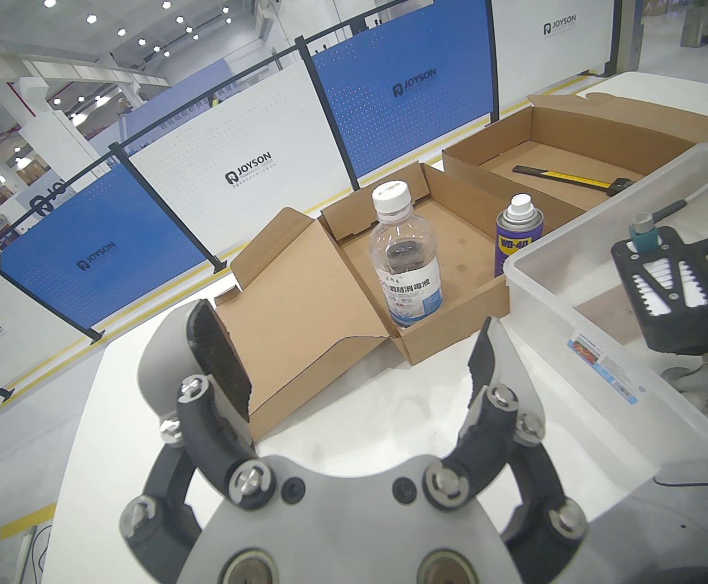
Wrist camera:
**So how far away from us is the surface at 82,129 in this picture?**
2.61 meters

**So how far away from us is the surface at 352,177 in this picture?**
2.40 meters

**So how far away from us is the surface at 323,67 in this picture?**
1.85 meters

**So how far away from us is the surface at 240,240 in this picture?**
2.47 meters

